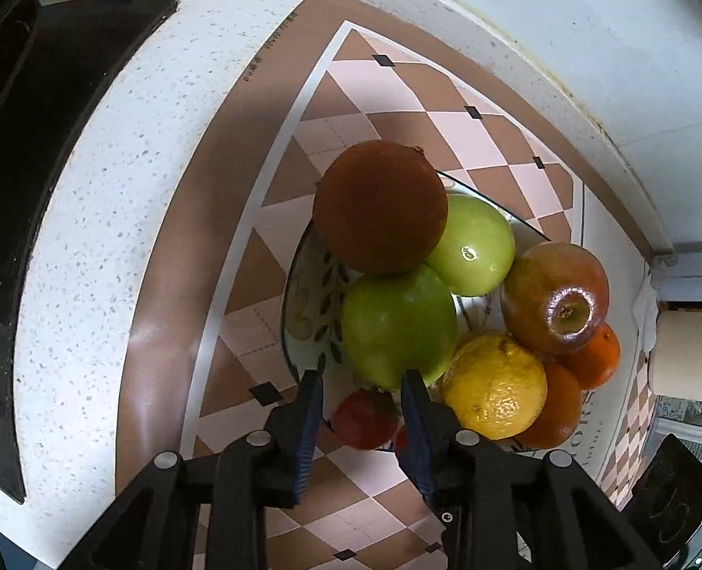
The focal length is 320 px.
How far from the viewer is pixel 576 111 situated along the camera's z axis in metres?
0.213

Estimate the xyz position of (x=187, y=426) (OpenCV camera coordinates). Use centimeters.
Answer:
(-9.1, 7.7, 14.4)

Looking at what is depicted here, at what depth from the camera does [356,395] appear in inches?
5.32

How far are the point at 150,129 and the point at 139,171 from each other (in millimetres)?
27

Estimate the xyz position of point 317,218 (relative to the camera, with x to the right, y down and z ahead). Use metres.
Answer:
(-0.013, -0.026, 0.119)

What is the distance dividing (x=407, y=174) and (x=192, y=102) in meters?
0.143

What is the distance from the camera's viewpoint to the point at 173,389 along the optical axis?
143 mm

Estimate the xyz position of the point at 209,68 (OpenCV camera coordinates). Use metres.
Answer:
(-0.091, -0.140, 0.151)

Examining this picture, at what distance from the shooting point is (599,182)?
0.919ft

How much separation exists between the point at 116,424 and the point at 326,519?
0.146 m

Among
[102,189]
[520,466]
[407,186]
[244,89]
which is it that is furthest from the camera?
[244,89]

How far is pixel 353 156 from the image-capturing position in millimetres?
108

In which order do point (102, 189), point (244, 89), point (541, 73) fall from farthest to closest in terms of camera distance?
1. point (541, 73)
2. point (244, 89)
3. point (102, 189)

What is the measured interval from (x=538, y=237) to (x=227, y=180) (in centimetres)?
20.3

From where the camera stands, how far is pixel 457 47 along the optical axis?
20.7cm

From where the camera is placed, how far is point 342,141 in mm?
178

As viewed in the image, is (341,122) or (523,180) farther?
(523,180)

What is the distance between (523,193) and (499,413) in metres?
0.182

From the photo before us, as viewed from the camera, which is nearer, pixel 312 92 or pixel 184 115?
pixel 184 115

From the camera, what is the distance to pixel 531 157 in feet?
0.771

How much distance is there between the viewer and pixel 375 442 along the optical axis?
0.130 metres

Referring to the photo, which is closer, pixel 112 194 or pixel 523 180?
pixel 112 194

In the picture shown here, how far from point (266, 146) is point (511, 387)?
18.5cm
